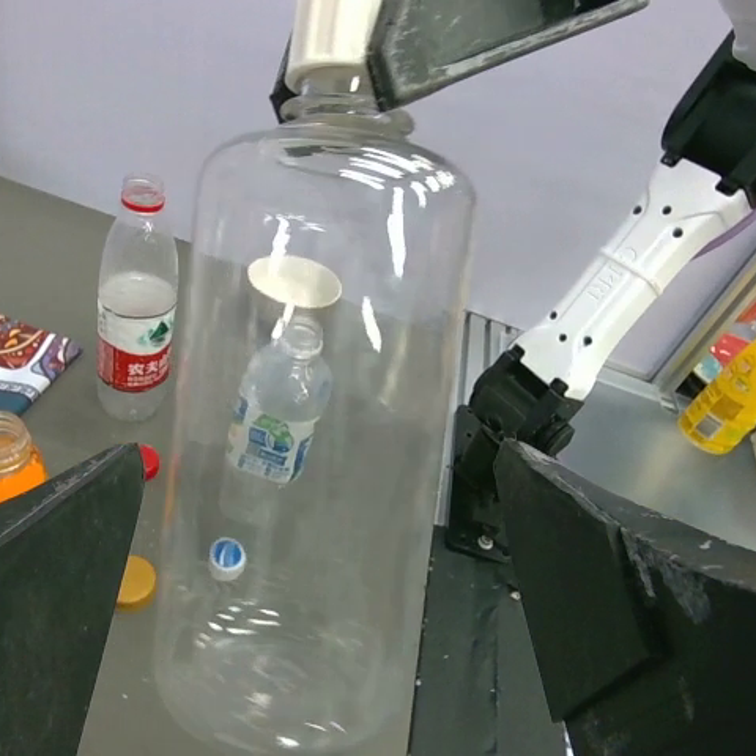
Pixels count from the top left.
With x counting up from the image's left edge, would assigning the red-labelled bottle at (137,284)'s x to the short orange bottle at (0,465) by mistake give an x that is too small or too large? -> too large
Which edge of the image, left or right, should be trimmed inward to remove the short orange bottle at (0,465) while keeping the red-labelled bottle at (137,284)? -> left
